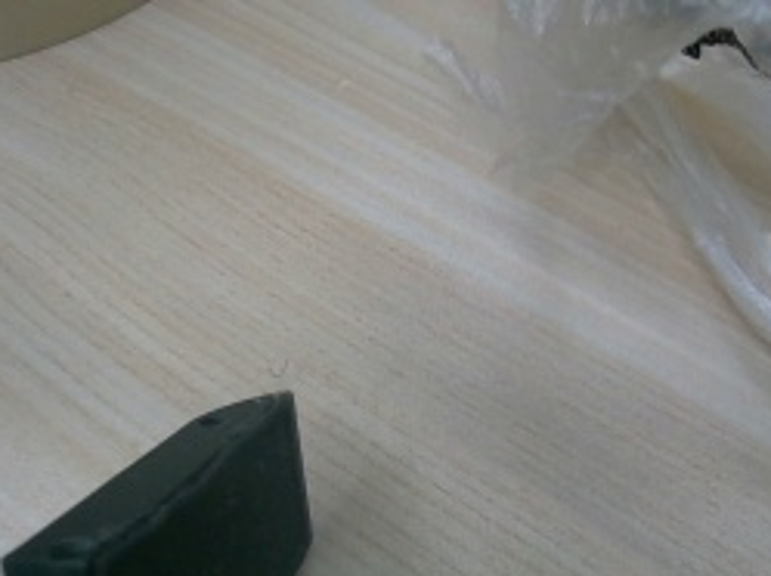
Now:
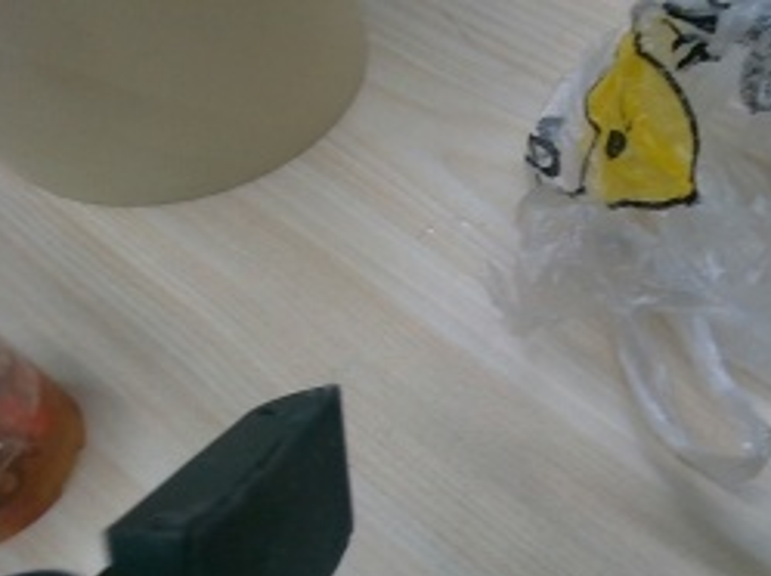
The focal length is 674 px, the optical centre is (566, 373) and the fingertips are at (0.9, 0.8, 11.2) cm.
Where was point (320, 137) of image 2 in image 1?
out of view
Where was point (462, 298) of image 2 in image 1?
[402, 169]
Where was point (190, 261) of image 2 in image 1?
out of view
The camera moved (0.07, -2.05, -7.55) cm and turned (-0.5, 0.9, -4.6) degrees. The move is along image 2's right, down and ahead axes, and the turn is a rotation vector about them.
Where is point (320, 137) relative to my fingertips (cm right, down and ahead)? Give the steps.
In image 1: out of view, so can't triangulate
Depth ~ 22.9 cm
Right of the camera = (x - centre x) * depth / focal length = (320 - 566) * 22.9 / 674 = -8.4 cm
Down from the camera = (y - centre y) * depth / focal length = (137 - 373) * 22.9 / 674 = -8.0 cm
From the fingertips = (right, down, depth) - fingertips = (-8.4, -8.0, 22.9) - (0.9, 0.8, 11.2) = (-9.3, -8.8, 11.7) cm
Between the fingers? no
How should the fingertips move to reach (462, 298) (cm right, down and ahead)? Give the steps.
In image 1: (402, 169)
Lens distortion: small
With the camera's turn undone = (402, 169) rotated by (0.5, -0.9, 4.6) degrees = (408, 149)
Shift in y = 149 - 298 = -149 px
Pixels from centre = 149 - 373 = -224 px
Depth = (focal length * move down - pixels from centre * move ahead) / shift = (674 * (-2.05) - (-224) * (-7.55)) / (-149) = (-1381.7 - 1691.2) / (-149) = -3072.9 / (-149) = 20.6 cm
Right of the camera = (x - centre x) * depth / focal length = (462 - 566) * 20.6 / 674 = -3.2 cm
Down from the camera = (y - centre y) * depth / focal length = (298 - 373) * 20.6 / 674 = -2.3 cm
From the fingertips = (right, down, depth) - fingertips = (-3.2, -2.3, 20.6) - (0.9, 0.8, 11.2) = (-4.1, -3.1, 9.4) cm
Between the fingers? no
